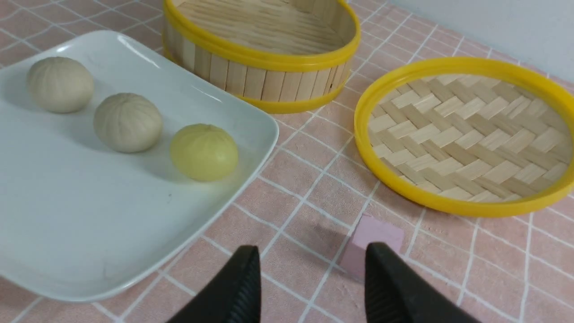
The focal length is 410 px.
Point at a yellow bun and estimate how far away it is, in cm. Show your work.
Position in the image: (204, 153)
Opposite edges: (170, 152), (238, 152)
Apparent span = 238 − 170 = 68 px
True span ≈ 5.3 cm
Depth = focal length × true span / apparent span = 410 × 5.3 / 68 = 32.0 cm
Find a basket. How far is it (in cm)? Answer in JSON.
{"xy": [256, 61], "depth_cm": 38.7}
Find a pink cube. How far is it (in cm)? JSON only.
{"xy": [373, 230], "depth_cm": 30.4}
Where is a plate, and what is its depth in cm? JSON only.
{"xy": [104, 211], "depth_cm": 30.1}
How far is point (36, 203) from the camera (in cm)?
29.4
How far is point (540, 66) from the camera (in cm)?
65.8
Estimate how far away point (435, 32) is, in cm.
67.5
